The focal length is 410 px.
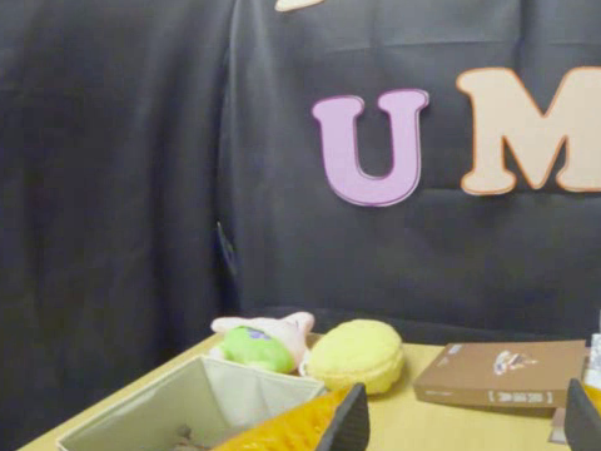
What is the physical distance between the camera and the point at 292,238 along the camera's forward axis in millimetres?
1160

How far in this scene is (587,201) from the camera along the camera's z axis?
698 millimetres

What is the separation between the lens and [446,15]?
81.1 cm

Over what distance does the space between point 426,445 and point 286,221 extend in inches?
31.37

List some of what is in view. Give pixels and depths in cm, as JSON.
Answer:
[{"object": "brown book", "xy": [498, 373], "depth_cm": 53.9}, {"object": "yellow plush", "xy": [356, 353], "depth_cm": 63.1}, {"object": "open beige storage box", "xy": [183, 411], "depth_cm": 48.0}]

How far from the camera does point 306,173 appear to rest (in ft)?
3.601

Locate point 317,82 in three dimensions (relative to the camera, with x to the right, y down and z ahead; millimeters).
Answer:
(18, -429, 1041)

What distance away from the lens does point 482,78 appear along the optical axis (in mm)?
787

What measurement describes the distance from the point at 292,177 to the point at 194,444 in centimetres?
81.5

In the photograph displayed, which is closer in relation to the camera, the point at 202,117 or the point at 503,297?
the point at 503,297

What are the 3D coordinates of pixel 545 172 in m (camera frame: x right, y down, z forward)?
(0.504, -0.136, 0.744)

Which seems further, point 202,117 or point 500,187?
point 202,117

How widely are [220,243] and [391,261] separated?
522mm

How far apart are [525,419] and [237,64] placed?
1.220 m

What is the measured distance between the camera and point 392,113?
928 millimetres

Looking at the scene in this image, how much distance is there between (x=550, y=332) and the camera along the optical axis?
2.601 ft

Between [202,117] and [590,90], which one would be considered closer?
[590,90]

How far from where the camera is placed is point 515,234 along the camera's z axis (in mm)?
809
